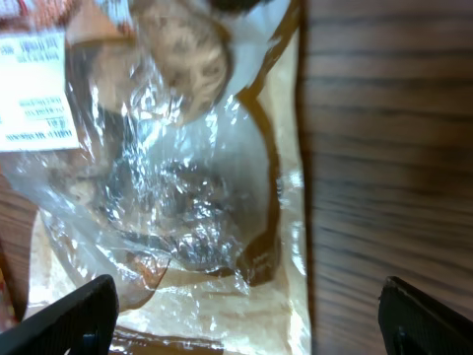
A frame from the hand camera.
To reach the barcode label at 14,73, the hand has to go left.
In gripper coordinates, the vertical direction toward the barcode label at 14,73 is up.
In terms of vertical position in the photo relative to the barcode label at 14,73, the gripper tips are further down.
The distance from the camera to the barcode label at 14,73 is 4 inches.
